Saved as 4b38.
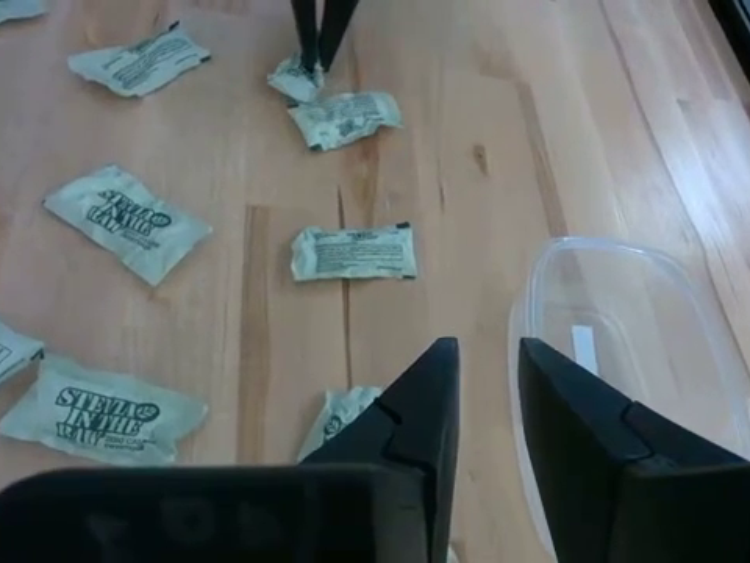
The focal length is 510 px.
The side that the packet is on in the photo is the left.
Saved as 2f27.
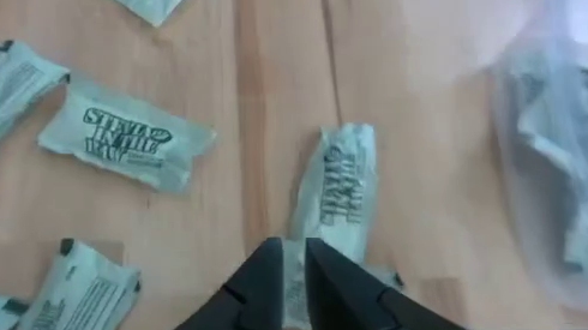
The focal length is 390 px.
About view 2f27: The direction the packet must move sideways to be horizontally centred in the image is right.
